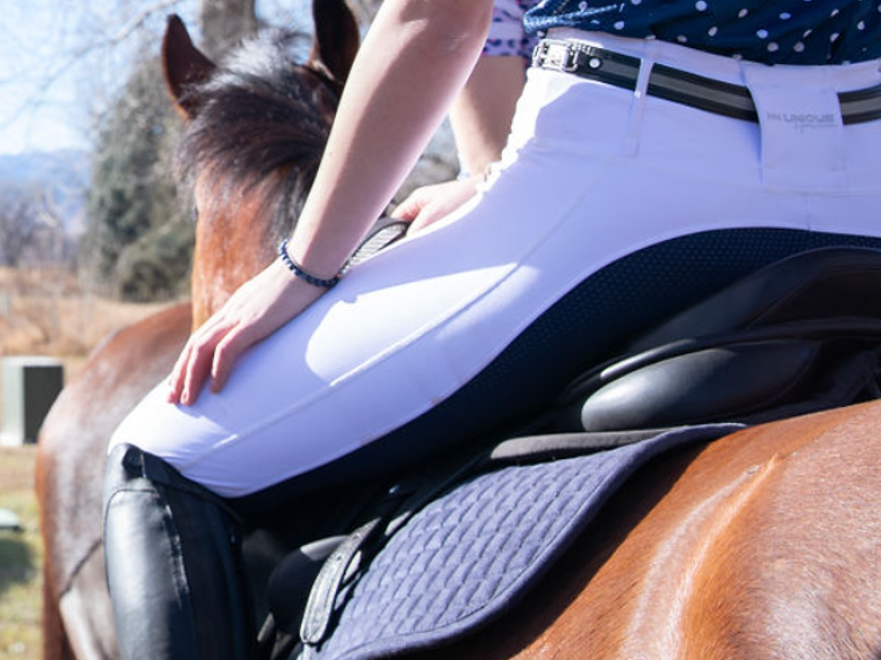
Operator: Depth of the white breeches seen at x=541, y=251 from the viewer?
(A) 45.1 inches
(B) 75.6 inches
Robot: (B)
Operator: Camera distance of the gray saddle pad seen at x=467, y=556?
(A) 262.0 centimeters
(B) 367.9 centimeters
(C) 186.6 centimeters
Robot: (C)
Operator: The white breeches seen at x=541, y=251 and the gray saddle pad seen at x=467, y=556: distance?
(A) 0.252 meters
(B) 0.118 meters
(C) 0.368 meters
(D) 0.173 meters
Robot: (A)
